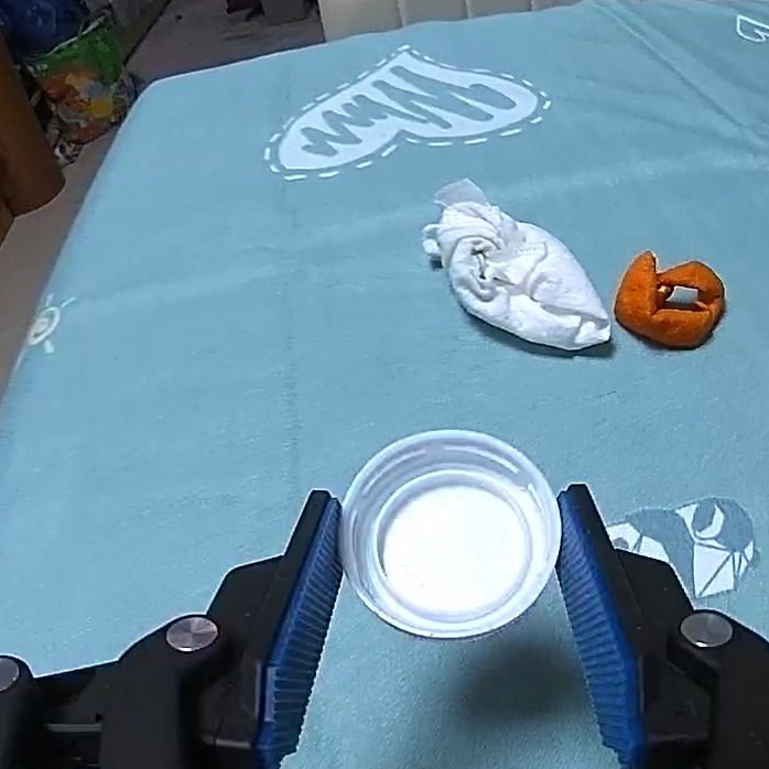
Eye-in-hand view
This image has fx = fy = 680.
1. Facing the camera, which way do I nudge the orange peel so it gets nearer the white plastic lid, my left or right?
right
2. If the white plastic lid stays put and the orange peel is nudged sideways toward it, is the orange peel nudged left or right?
left
3. With x increasing rightward, is the step dx from the image centre to the crumpled white tissue positive?
yes
4. Would the crumpled white tissue be cut away before the middle if you cropped the photo bit by bit from its left side?
no
